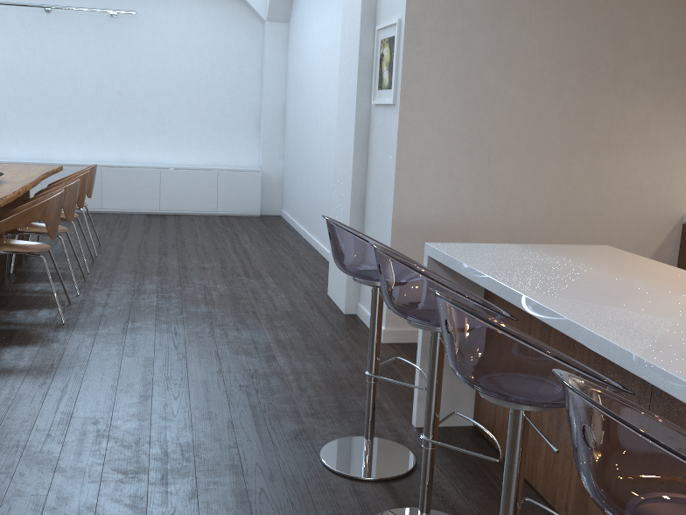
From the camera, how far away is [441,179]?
4.80m

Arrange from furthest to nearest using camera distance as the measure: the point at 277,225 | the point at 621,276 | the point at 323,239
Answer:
the point at 277,225 → the point at 323,239 → the point at 621,276

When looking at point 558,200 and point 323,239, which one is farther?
point 323,239

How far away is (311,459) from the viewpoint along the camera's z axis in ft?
10.5

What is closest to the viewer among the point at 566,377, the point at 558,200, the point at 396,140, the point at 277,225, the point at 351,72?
the point at 566,377

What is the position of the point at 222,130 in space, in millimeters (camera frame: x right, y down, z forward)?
(-1638, -1733, 10506)

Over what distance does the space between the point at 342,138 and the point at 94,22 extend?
5710 millimetres

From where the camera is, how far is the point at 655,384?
1.86 metres

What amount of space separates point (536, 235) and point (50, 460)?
3243 millimetres

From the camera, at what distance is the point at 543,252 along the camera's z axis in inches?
133

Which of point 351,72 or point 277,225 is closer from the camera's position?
point 351,72

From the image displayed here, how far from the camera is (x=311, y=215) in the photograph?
843 centimetres

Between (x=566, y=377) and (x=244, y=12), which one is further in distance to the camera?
(x=244, y=12)

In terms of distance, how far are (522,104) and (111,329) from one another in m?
2.93

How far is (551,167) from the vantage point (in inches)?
195

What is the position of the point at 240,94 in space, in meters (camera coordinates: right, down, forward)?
(-1.39, -2.21, 10.47)

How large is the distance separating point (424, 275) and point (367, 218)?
123 inches

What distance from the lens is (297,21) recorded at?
9528mm

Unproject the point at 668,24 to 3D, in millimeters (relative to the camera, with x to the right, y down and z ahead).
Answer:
(2048, -1467, 4938)

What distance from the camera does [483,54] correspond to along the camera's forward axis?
4711 millimetres

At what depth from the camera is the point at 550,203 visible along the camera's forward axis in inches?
197

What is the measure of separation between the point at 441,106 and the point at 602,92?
3.49 ft

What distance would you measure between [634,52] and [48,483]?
416 cm
